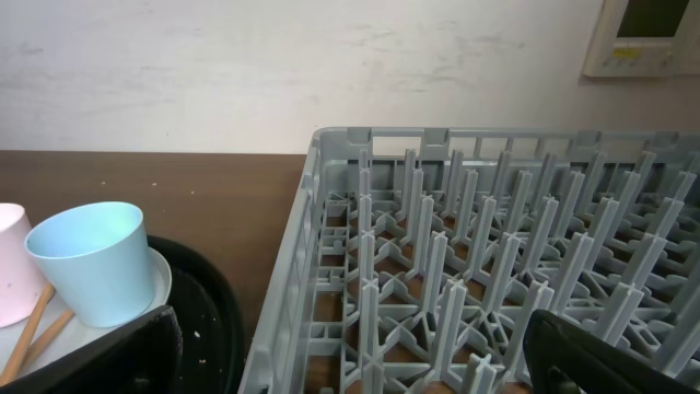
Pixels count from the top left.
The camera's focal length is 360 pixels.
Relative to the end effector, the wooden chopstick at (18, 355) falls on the left.
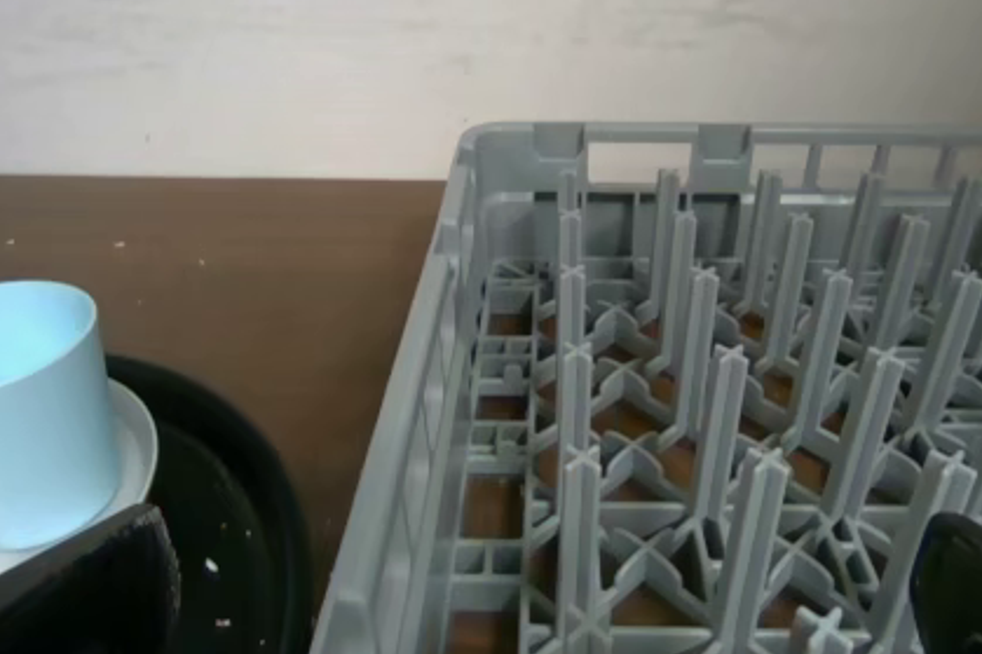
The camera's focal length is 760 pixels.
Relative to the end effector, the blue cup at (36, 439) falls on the left.
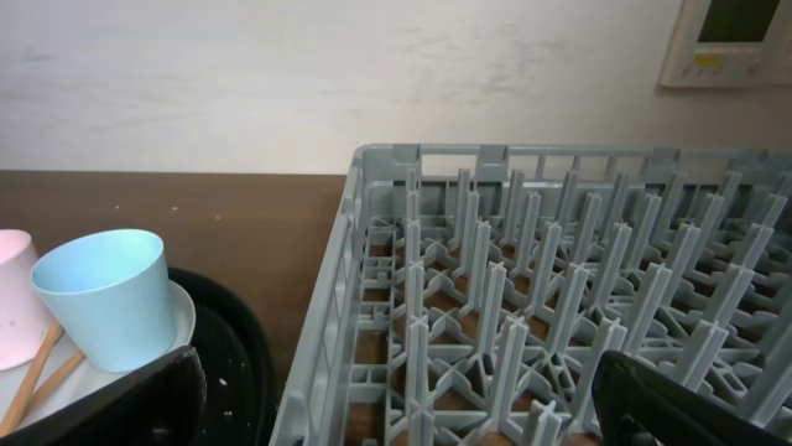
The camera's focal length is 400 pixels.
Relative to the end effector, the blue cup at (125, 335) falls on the left.
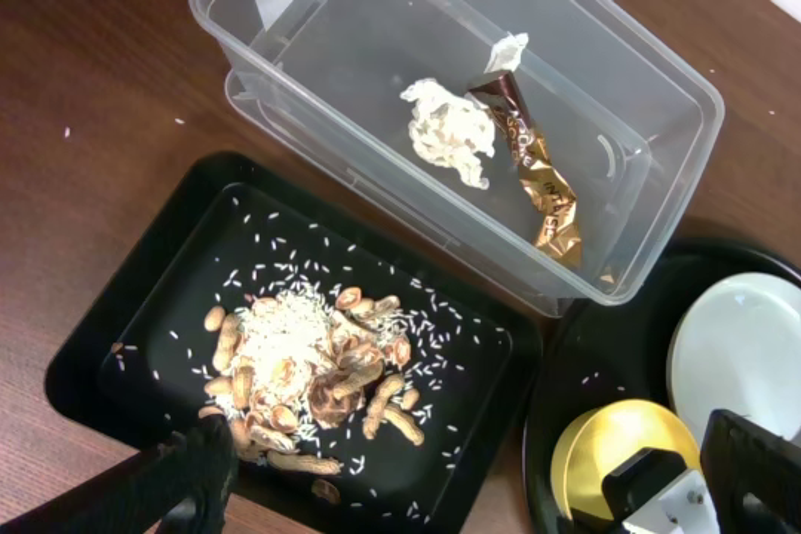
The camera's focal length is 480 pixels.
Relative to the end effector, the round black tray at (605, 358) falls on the right.
